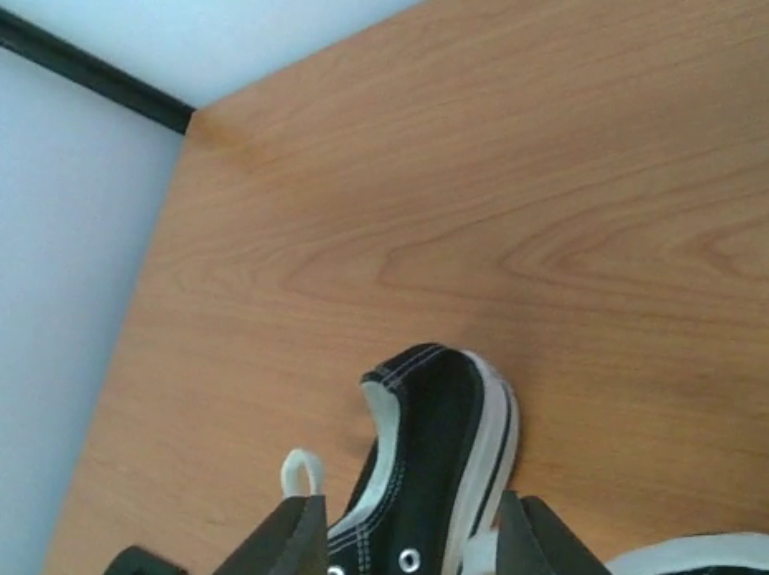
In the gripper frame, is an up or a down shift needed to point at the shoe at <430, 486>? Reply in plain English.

For pointing at the shoe at <430, 486>, the required vertical shift in the tool frame is down.

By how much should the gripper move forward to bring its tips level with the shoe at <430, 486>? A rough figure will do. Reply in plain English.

Looks like 13 centimeters.

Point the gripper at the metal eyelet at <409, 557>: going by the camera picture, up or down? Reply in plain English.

In the picture, down.

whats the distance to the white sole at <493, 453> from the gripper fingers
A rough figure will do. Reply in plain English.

approx 18 centimeters

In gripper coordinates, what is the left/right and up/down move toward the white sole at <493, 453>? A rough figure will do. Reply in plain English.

The gripper should go 3 centimeters right and 10 centimeters down.

